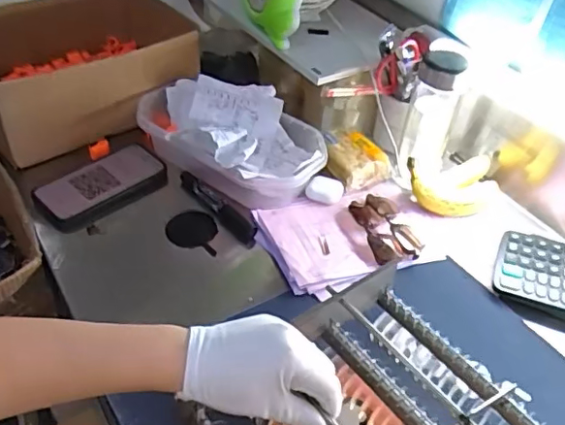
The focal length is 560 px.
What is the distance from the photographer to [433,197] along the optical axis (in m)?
0.75

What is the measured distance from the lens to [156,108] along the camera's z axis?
2.741ft

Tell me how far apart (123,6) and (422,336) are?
0.71 m

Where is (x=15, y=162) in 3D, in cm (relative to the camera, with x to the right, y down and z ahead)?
(-35.6, -6.6, 75.9)

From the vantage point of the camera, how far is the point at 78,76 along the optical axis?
0.74 meters

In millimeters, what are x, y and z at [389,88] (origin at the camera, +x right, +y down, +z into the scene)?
(160, -185, 841)

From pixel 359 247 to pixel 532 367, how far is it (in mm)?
234

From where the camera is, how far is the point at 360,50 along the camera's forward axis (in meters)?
0.84

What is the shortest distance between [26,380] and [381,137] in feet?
2.09

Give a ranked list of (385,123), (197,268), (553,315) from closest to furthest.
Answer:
(553,315), (385,123), (197,268)

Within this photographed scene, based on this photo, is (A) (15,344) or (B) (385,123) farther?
(B) (385,123)

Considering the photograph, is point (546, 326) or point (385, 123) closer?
point (546, 326)

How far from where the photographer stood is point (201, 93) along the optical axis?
0.80 m

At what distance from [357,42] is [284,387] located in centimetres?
59.3

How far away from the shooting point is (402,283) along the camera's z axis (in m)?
0.68

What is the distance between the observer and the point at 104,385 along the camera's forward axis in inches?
16.05

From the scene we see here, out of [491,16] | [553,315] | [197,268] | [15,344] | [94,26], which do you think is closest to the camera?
[15,344]

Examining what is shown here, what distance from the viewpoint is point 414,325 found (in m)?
0.55

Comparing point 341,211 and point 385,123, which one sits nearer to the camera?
point 341,211

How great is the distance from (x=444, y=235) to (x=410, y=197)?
2.87 inches

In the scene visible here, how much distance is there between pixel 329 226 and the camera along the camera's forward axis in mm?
721

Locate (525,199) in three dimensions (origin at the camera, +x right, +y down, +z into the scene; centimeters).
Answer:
(36.6, -2.0, 83.5)

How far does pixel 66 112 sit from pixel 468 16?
56.4cm
